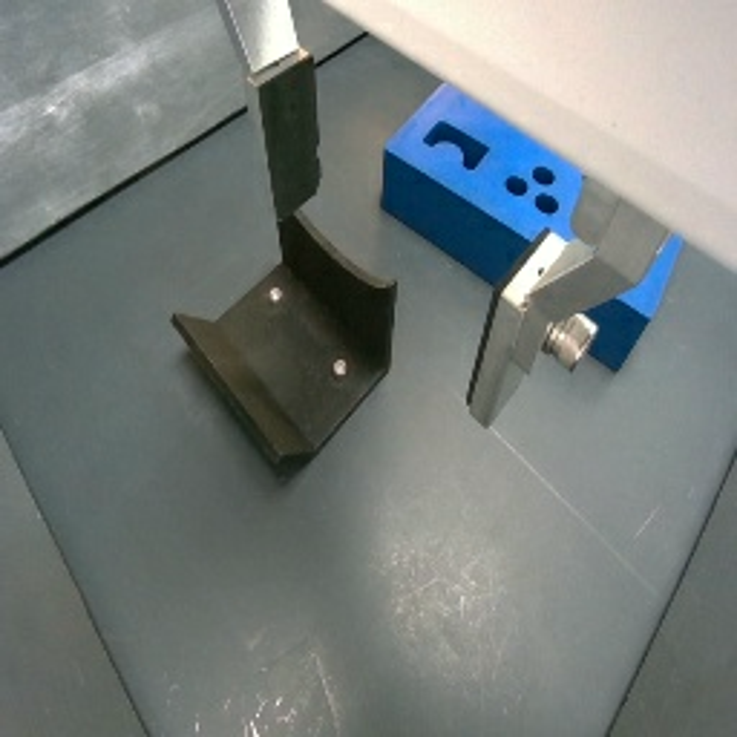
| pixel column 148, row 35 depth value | 44 cm |
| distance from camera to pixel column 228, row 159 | 45 cm |
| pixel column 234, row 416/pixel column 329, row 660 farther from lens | Pixel column 234, row 416 |
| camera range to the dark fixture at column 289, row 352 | 34 cm |
